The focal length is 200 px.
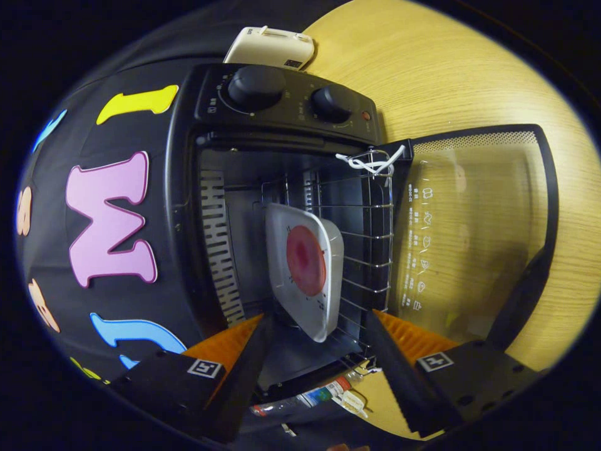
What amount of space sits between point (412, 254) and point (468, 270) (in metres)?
0.06

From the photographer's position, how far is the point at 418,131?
14.9 centimetres

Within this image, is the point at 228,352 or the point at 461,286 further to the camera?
the point at 461,286

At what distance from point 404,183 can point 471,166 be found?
0.07 meters

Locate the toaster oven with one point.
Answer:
(287, 207)

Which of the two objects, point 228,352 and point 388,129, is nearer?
point 228,352

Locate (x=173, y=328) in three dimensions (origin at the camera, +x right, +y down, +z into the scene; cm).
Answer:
(-33.1, 29.1, 36.2)

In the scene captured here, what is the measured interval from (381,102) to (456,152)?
0.11 meters

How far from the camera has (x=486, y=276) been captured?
0.344 feet

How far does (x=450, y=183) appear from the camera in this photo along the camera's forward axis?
13.3cm

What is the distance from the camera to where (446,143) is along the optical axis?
12.8 centimetres

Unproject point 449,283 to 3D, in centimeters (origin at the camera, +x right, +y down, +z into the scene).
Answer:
(13.0, 5.9, 13.4)

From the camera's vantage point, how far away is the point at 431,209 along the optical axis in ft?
0.50

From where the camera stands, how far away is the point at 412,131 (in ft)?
0.51

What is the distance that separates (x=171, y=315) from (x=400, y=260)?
50.8 centimetres

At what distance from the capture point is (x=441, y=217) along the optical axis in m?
0.14

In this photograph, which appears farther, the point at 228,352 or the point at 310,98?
the point at 310,98

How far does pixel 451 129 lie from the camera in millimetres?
120
